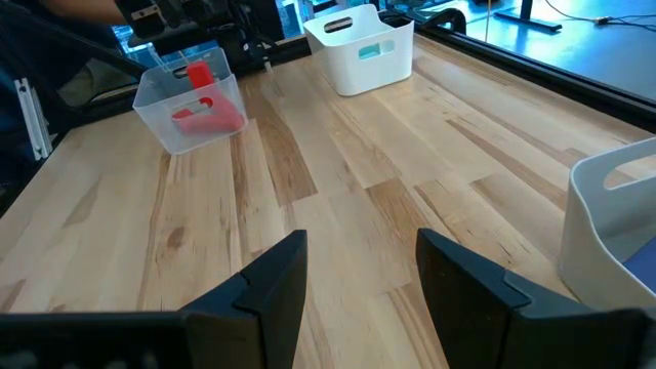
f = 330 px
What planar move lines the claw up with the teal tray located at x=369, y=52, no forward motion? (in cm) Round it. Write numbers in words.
four centimetres right, seven centimetres up
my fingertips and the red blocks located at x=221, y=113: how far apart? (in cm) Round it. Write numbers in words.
forty-two centimetres
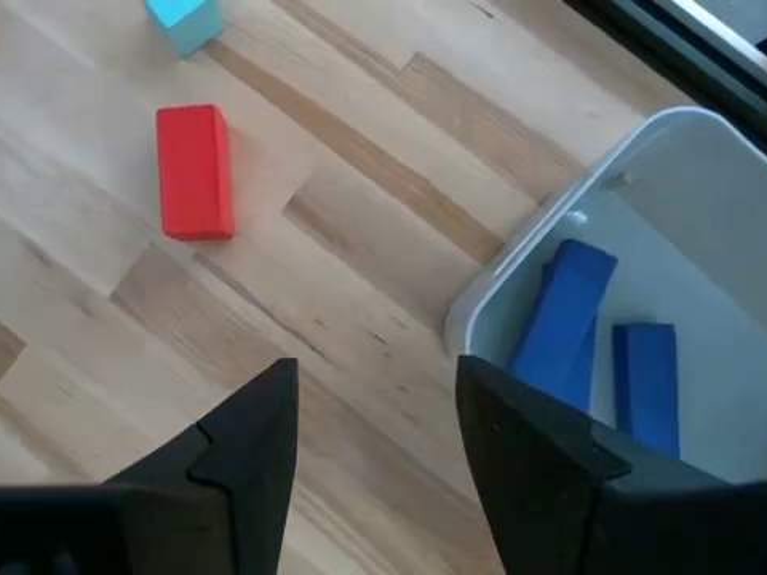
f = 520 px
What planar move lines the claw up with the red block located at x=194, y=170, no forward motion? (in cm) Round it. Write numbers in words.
eight centimetres left, two centimetres up
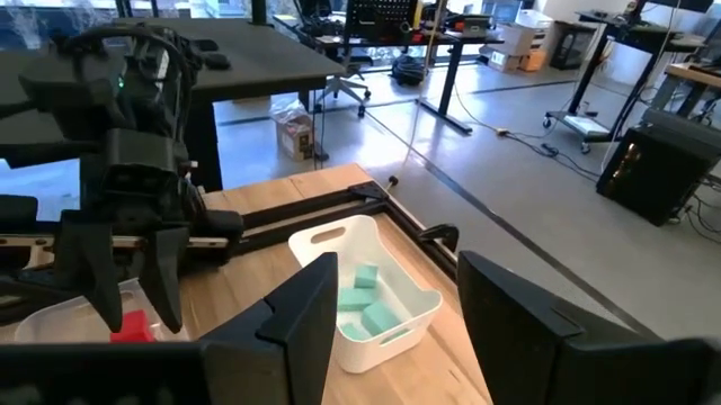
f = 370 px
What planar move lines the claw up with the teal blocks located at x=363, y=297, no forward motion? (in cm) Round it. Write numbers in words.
two centimetres left, twenty-five centimetres down
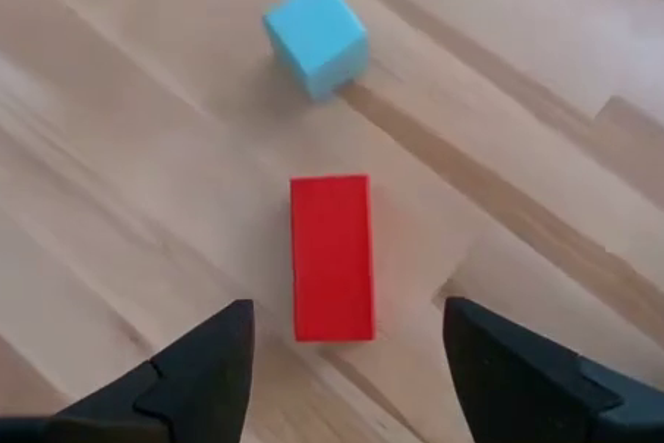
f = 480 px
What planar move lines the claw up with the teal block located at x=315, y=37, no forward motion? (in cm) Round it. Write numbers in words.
one centimetre left, six centimetres up
